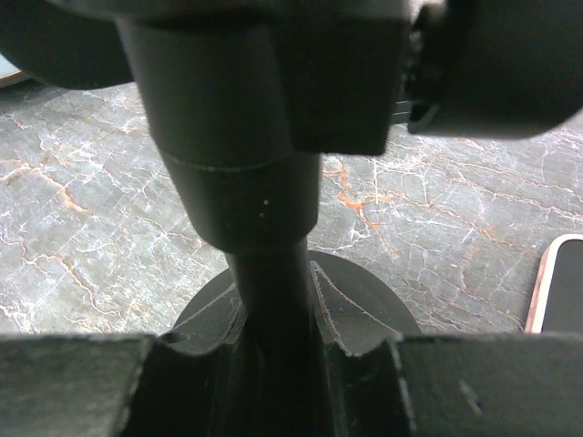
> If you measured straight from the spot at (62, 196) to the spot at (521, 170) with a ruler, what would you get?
Around 28.6 centimetres.
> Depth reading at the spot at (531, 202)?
Around 18.9 centimetres.
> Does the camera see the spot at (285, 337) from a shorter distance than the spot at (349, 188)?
Yes.
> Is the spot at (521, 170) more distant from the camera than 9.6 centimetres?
Yes.
